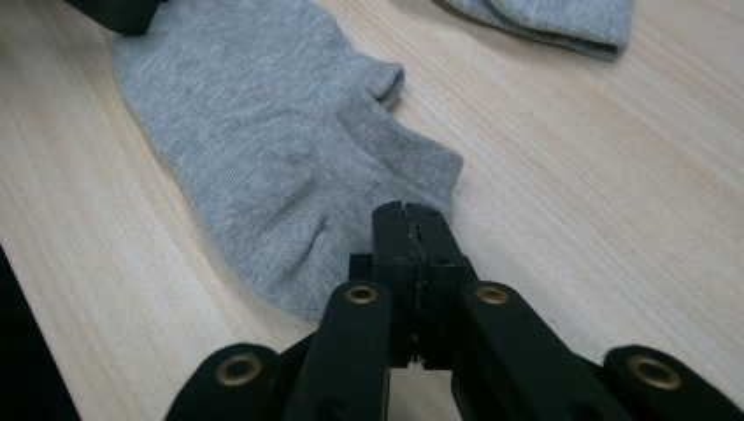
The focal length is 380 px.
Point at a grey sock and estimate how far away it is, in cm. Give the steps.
Position in the image: (258, 100)
Endpoints: (188, 194), (390, 64)
Apparent size = √((390 - 188)² + (194 - 64)²) = 240 px
Actual size ≈ 8.1 cm
Distance from the camera = focal length × actual size / apparent size = 380 × 8.1 / 240 = 12.8 cm
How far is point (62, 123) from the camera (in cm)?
13.8
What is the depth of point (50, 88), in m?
0.144
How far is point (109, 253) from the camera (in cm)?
11.9
